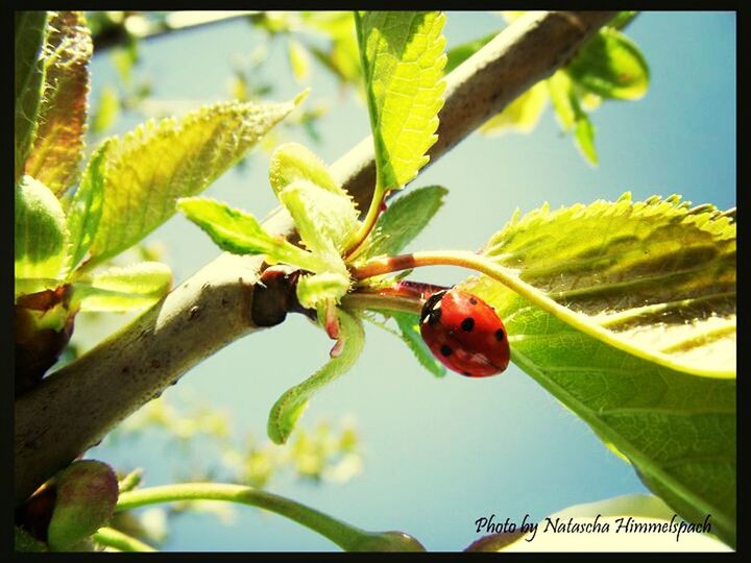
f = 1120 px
> How long is the green stem at (x=527, y=294) in reality? (Unit: cm) Format: JSON
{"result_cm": 2.5}
> Camera-to-tree branch at (x=236, y=278) range? (Unit: cm) Format: JSON
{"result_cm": 7.6}
